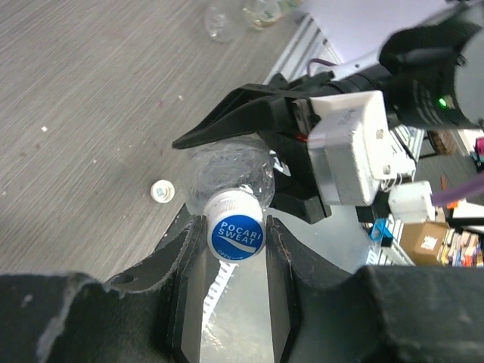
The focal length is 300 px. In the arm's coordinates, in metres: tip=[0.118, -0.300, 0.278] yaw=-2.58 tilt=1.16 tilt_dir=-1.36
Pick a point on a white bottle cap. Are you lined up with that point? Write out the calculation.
White bottle cap: pixel (236, 238)
Spot straight below the gripper: (236, 219)
Gap right in the image ≈ -0.007 m
Gap up in the image ≈ -0.009 m
Image right, in the arm's axes = (cos(yaw), sin(yaw)) = (cos(-2.58), sin(-2.58)) = (-0.846, -0.533)
Image up, in the arm's axes = (-sin(yaw), cos(yaw)) = (0.533, -0.846)
Move = gap right × image right + gap up × image up = -0.007 × (-0.846, -0.533) + (-0.009) × (0.533, -0.846) = (0.001, 0.011) m
New position = tip + move = (0.118, -0.300) + (0.001, 0.011) = (0.119, -0.289) m
Distance to move = √(0.001² + 0.011²) = 0.011 m
Lined up (within 0.02 m)? 0.011 < 0.02, so yes
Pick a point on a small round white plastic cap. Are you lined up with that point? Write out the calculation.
Small round white plastic cap: pixel (162, 189)
Spot straight below the gripper: (236, 219)
Gap right in the image ≈ 0.071 m, after correcting for the viewing angle (in raw pixels, the point is left of the landing spot)
Gap up in the image ≈ 0.050 m
Image right, in the arm's axes = (cos(yaw), sin(yaw)) = (cos(-2.58), sin(-2.58)) = (-0.846, -0.533)
Image up, in the arm's axes = (-sin(yaw), cos(yaw)) = (0.533, -0.846)
Move = gap right × image right + gap up × image up = 0.071 × (-0.846, -0.533) + 0.050 × (0.533, -0.846) = (-0.033, -0.080) m
New position = tip + move = (0.118, -0.300) + (-0.033, -0.080) = (0.085, -0.380) m
Distance to move = √((-0.033)² + (-0.080)²) = 0.087 m
Lined up (within 0.02 m)? 0.087 ≥ 0.02, so no
